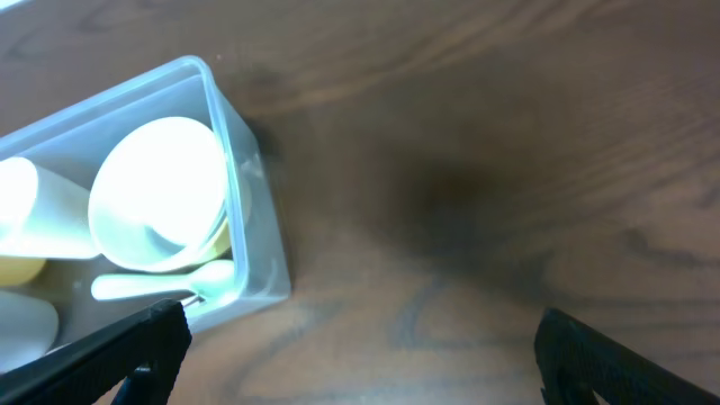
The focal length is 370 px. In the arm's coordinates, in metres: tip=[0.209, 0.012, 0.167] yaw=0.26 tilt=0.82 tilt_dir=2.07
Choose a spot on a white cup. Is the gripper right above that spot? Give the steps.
White cup: at (43, 200)
Spot straight below the gripper: (420, 337)
Offset right in the picture ≈ -0.268 m
Offset up in the picture ≈ 0.093 m
Picture right, in the arm's axes = (cos(yaw), sin(yaw)) = (cos(0.26), sin(0.26)) = (0.966, 0.257)
Picture up, in the arm's axes = (-sin(yaw), cos(yaw)) = (-0.257, 0.966)
Move = offset right × picture right + offset up × picture up = -0.268 × (0.966, 0.257) + 0.093 × (-0.257, 0.966) = (-0.283, 0.021) m
New position = tip + move = (0.209, 0.012) + (-0.283, 0.021) = (-0.074, 0.033) m
Distance to move = √((-0.283)² + 0.021²) = 0.284 m
Lined up (within 0.02 m)? 0.284 ≥ 0.02, so no
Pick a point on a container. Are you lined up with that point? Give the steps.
Container: at (69, 141)
Spot straight below the gripper: (420, 337)
Offset right in the picture ≈ -0.258 m
Offset up in the picture ≈ 0.142 m
Picture right, in the arm's axes = (cos(yaw), sin(yaw)) = (cos(0.26), sin(0.26)) = (0.966, 0.257)
Picture up, in the arm's axes = (-sin(yaw), cos(yaw)) = (-0.257, 0.966)
Move = offset right × picture right + offset up × picture up = -0.258 × (0.966, 0.257) + 0.142 × (-0.257, 0.966) = (-0.286, 0.071) m
New position = tip + move = (0.209, 0.012) + (-0.286, 0.071) = (-0.077, 0.083) m
Distance to move = √((-0.286)² + 0.071²) = 0.295 m
Lined up (within 0.02 m)? 0.295 ≥ 0.02, so no
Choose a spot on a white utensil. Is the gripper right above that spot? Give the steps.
White utensil: at (208, 281)
Spot straight below the gripper: (420, 337)
Offset right in the picture ≈ -0.164 m
Offset up in the picture ≈ 0.041 m
Picture right, in the arm's axes = (cos(yaw), sin(yaw)) = (cos(0.26), sin(0.26)) = (0.966, 0.257)
Picture up, in the arm's axes = (-sin(yaw), cos(yaw)) = (-0.257, 0.966)
Move = offset right × picture right + offset up × picture up = -0.164 × (0.966, 0.257) + 0.041 × (-0.257, 0.966) = (-0.169, -0.003) m
New position = tip + move = (0.209, 0.012) + (-0.169, -0.003) = (0.040, 0.009) m
Distance to move = √((-0.169)² + (-0.003)²) = 0.169 m
Lined up (within 0.02 m)? 0.169 ≥ 0.02, so no
